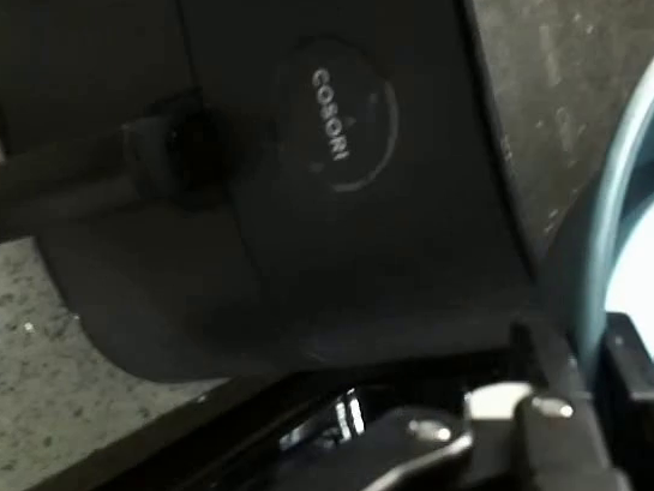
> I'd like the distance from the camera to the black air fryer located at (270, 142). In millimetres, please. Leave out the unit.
373
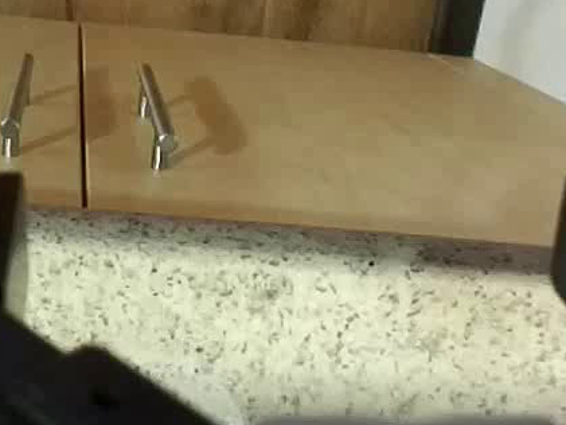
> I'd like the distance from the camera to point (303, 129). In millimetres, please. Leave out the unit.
724
